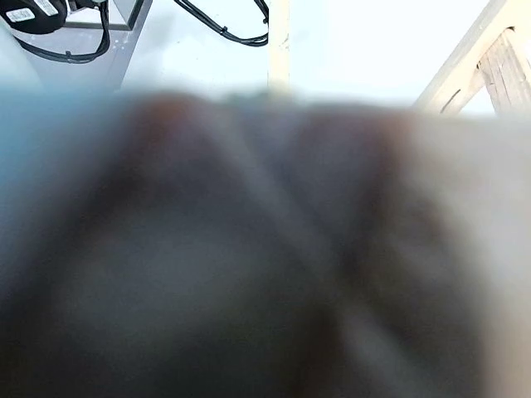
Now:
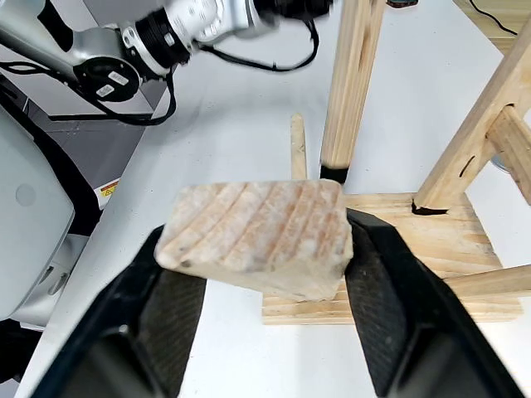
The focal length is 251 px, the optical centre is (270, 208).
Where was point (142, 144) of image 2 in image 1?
[136, 50]
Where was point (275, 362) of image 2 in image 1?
hidden
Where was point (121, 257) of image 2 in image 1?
hidden
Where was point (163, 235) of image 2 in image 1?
moved
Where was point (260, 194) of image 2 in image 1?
moved
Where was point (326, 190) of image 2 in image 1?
moved
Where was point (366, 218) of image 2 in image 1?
on the gripper
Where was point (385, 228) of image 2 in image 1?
on the gripper
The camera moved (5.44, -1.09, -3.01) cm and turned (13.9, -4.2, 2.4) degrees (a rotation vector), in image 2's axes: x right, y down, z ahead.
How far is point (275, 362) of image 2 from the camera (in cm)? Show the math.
Same point in image 1: hidden, so can't triangulate
Depth ≈ 23.5 cm
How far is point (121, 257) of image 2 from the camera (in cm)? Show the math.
Same point in image 1: hidden, so can't triangulate
Depth ≈ 31.5 cm
